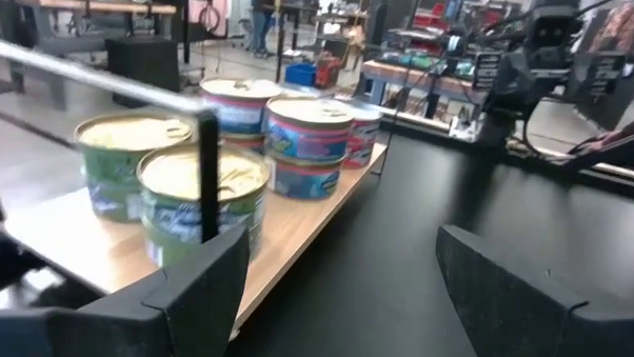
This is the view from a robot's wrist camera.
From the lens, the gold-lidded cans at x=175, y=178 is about 22.4 centimetres away.
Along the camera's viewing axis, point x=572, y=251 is 39.6 centimetres out.
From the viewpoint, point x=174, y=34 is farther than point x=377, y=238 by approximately 349.3 centimetres.
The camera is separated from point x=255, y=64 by 418.0 centimetres.
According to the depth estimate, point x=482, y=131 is 68.2 centimetres from the camera.
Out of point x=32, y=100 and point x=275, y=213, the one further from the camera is point x=32, y=100.
